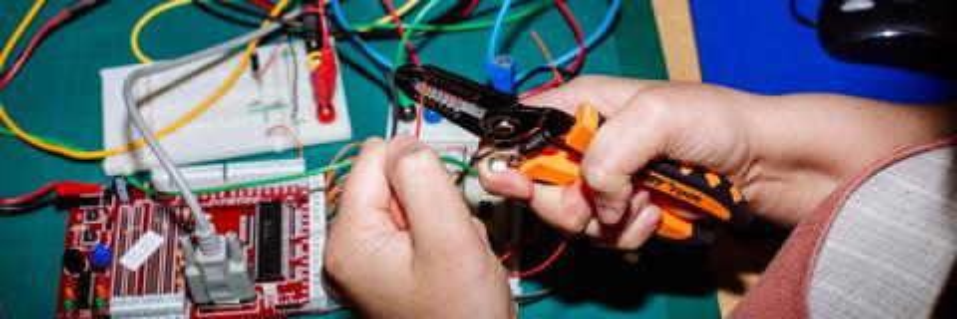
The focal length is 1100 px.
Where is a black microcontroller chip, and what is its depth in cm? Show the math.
Pixel: (270, 242)
Endpoints: (270, 202), (270, 280)
Size in the image = 280 - 202 = 78 px
Actual size ~ 4.6 cm
Depth = focal length * actual size / size in the image = 1100 * 4.6 / 78 = 64.9 cm
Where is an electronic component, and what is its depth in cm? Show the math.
Pixel: (226, 114)
Endpoints: (104, 122), (343, 98)
Size in the image = sqrt((343 - 104)**2 + (122 - 98)**2) = 240 px
Actual size ~ 15.6 cm
Depth = focal length * actual size / size in the image = 1100 * 15.6 / 240 = 71.5 cm
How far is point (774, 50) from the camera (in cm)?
74.1
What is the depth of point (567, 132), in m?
0.566
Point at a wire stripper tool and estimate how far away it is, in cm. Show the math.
Pixel: (567, 144)
Endpoints: (395, 72), (746, 224)
Size in the image = sqrt((746 - 395)**2 + (224 - 72)**2) = 382 px
Actual size ~ 19.7 cm
Depth = focal length * actual size / size in the image = 1100 * 19.7 / 382 = 56.7 cm
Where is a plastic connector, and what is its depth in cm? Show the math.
Pixel: (325, 86)
Endpoints: (323, 122), (325, 48)
Size in the image = sqrt((325 - 323)**2 + (122 - 48)**2) = 74 px
Actual size ~ 4.6 cm
Depth = focal length * actual size / size in the image = 1100 * 4.6 / 74 = 68.4 cm
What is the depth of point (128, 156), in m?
0.695
